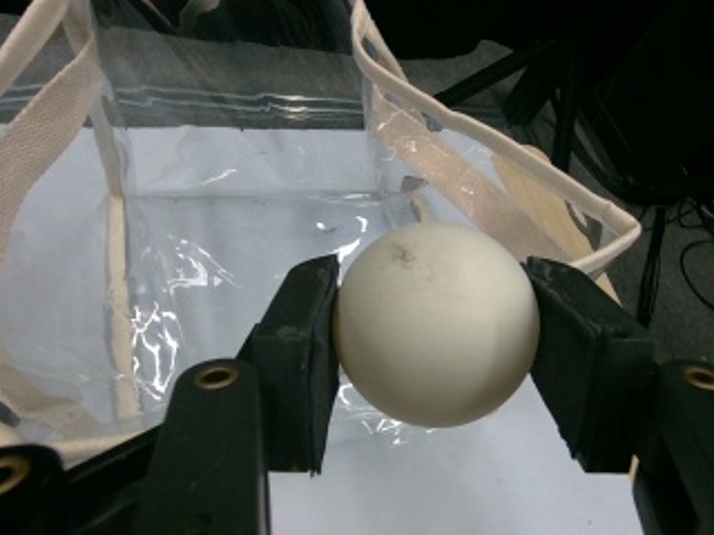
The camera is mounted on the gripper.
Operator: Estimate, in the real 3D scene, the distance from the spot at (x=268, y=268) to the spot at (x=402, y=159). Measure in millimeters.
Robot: about 137 millimeters
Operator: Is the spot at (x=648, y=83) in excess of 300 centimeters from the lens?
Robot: nope
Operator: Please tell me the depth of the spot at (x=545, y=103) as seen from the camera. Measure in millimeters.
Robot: about 1444 millimeters
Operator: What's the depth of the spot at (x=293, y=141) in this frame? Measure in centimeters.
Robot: about 43.4 centimeters
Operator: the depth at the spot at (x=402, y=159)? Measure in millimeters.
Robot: about 294 millimeters
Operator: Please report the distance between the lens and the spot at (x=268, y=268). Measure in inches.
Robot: about 14.6 inches
